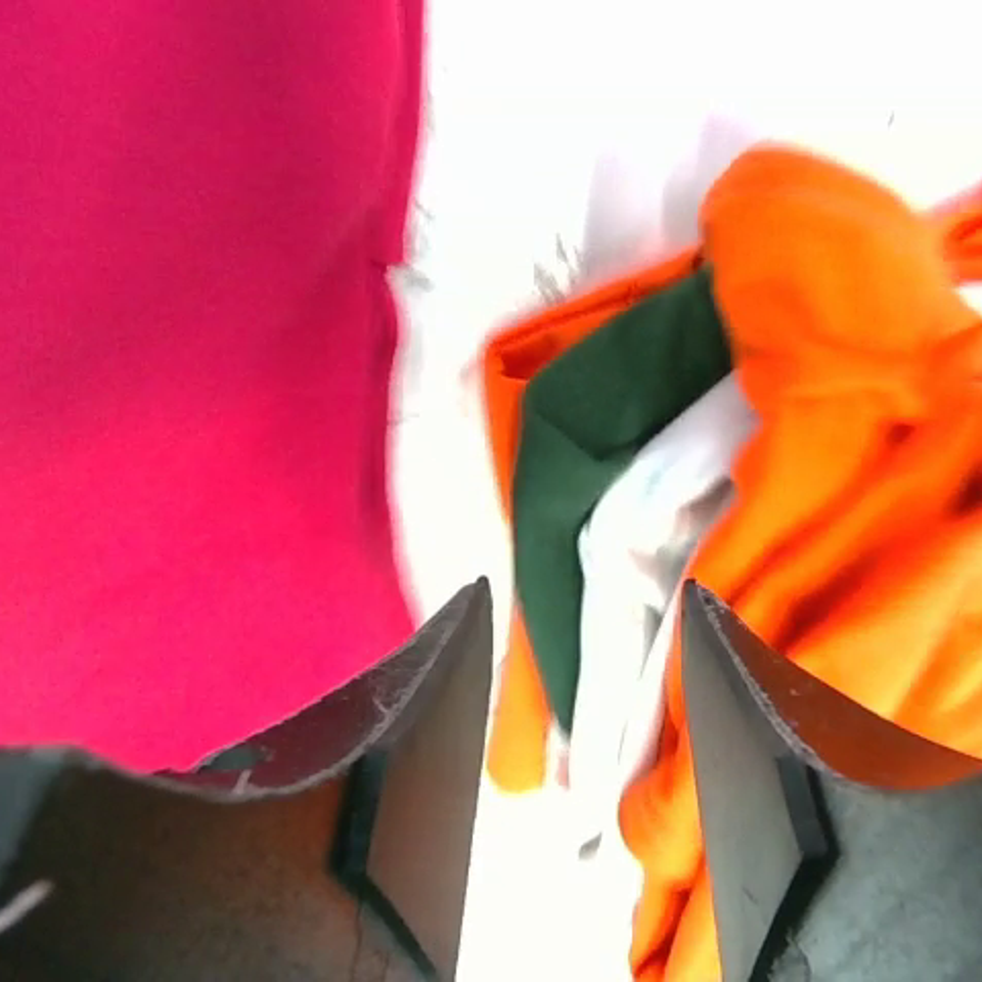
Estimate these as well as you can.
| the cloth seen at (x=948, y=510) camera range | 6.3 inches |
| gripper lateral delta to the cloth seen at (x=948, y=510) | 2.9 inches to the right |
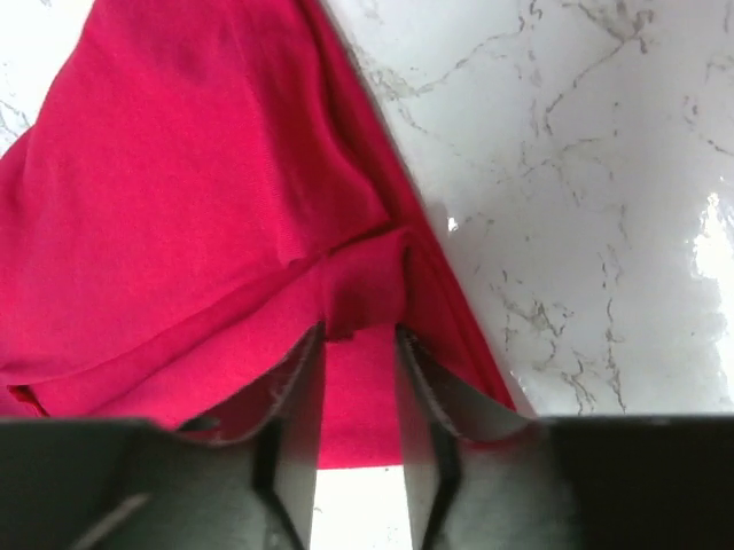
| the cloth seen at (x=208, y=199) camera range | 6.8 inches |
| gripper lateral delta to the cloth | 2.3 inches to the left |
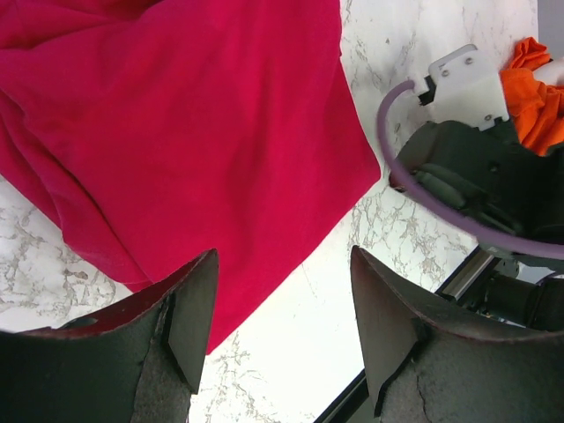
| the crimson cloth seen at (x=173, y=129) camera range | 7.8 inches |
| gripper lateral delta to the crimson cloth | 2.5 inches to the left |
